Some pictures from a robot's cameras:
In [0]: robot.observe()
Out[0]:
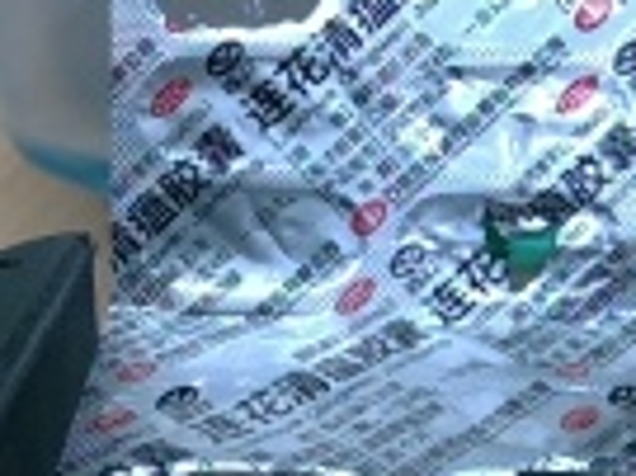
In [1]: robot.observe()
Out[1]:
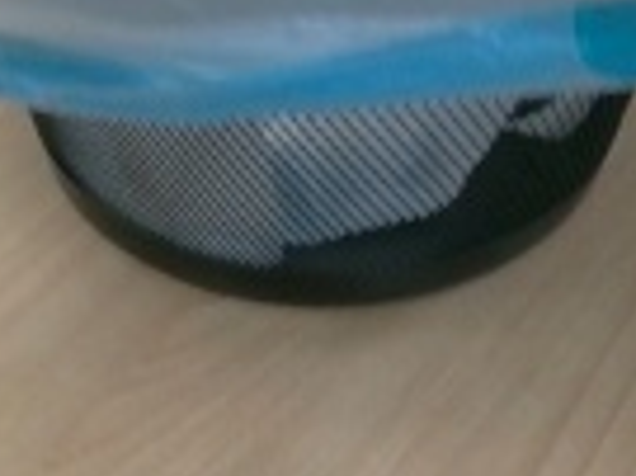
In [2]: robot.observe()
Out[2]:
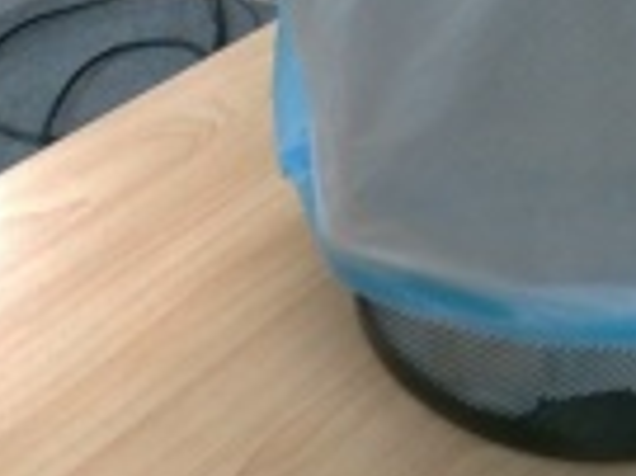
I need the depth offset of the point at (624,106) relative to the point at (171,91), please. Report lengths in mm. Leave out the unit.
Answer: -312
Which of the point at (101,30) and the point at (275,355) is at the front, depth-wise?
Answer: point at (275,355)
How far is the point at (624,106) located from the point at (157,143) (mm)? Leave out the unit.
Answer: 317
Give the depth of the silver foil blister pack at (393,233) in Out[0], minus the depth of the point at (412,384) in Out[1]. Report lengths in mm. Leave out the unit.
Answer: -140
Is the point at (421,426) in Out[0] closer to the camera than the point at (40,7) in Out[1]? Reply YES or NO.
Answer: YES
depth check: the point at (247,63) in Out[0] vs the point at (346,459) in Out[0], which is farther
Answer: point at (247,63) in Out[0]
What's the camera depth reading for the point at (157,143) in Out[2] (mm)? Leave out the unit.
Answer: 521
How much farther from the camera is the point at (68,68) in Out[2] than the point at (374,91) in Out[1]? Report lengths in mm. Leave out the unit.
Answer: 1509
